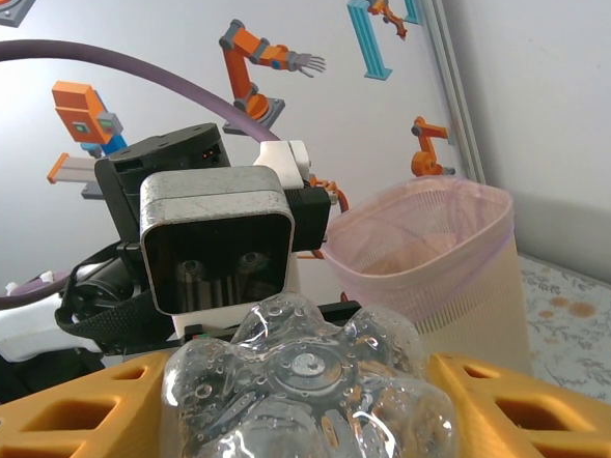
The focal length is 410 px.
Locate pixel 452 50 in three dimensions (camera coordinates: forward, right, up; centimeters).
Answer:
(81.4, 29.5, 35.9)

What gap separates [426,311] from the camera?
50.6 centimetres

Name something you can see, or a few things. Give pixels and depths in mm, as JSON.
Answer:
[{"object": "bin", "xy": [426, 248], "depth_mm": 741}]

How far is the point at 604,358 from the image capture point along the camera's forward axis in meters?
0.615

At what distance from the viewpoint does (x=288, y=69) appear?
74.1cm

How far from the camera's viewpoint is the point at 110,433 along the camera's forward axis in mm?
61

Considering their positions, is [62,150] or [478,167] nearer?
[62,150]

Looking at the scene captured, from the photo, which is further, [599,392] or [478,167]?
[478,167]

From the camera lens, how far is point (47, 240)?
0.679 meters

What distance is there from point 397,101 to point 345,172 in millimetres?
181

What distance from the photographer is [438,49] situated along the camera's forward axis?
0.811 metres

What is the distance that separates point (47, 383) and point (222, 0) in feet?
2.006

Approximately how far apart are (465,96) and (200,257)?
87.8 centimetres

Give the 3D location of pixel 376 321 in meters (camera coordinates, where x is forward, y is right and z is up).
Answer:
(0.086, 0.015, -0.019)

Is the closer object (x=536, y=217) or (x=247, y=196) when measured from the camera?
(x=247, y=196)

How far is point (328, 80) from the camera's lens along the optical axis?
77.2 centimetres

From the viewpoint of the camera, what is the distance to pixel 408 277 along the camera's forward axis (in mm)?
478

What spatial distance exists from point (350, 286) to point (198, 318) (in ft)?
1.323
